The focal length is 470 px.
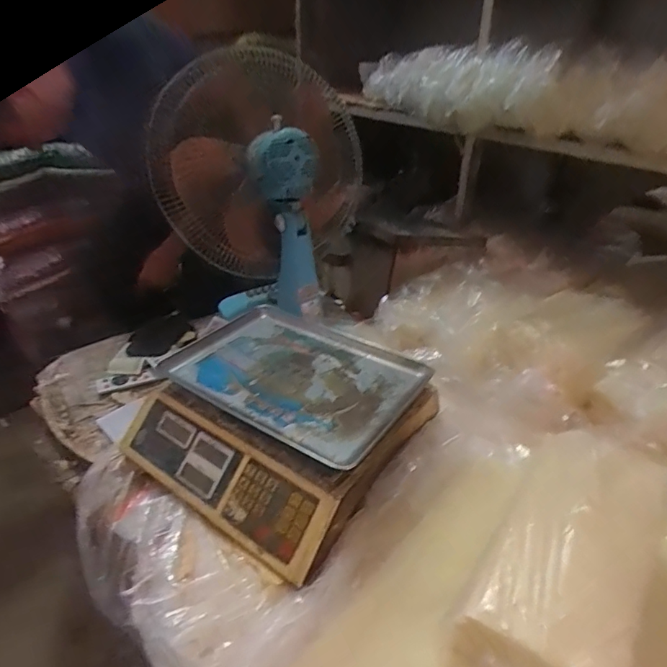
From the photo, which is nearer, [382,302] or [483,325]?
[483,325]

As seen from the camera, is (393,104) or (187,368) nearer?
(187,368)

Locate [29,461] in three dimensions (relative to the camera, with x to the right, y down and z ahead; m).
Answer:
(-0.880, 0.371, 1.359)

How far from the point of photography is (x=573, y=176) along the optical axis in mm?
1407

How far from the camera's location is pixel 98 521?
0.603 meters

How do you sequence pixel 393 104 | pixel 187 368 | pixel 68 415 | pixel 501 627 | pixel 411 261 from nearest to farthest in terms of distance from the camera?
pixel 501 627 → pixel 187 368 → pixel 68 415 → pixel 411 261 → pixel 393 104

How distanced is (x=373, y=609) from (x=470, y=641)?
13.1cm

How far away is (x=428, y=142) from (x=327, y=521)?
122.4 centimetres

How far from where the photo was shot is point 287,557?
1.657ft

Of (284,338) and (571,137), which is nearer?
(284,338)

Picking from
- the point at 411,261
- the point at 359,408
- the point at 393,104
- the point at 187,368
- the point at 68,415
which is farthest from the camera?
the point at 393,104

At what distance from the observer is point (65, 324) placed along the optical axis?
5.260 ft

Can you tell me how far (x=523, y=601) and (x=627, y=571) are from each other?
3.49 inches

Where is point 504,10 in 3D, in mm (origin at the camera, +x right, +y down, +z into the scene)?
(346, -653, 948)

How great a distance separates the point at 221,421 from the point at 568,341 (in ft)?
1.660

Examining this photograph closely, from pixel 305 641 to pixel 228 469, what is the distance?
0.670 feet

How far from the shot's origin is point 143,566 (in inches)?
20.47

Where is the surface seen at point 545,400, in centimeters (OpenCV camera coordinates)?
(32.1, 10.2, 70.9)

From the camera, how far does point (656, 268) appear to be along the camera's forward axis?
3.342 feet

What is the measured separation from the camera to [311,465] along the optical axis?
0.540 metres

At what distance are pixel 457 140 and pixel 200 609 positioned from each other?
99.0 centimetres

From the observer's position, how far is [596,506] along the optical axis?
422mm

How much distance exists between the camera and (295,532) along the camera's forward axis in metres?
0.514
